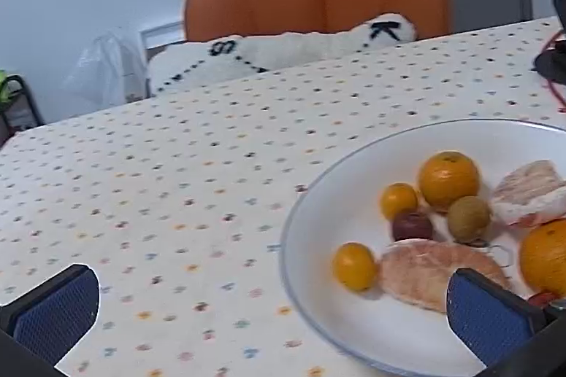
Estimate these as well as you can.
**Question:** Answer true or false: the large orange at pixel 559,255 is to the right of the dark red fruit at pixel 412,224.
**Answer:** true

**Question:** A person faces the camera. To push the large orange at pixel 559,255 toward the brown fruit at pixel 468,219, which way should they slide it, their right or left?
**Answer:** right

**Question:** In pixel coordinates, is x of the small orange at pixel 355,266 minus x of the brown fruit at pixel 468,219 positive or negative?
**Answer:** negative

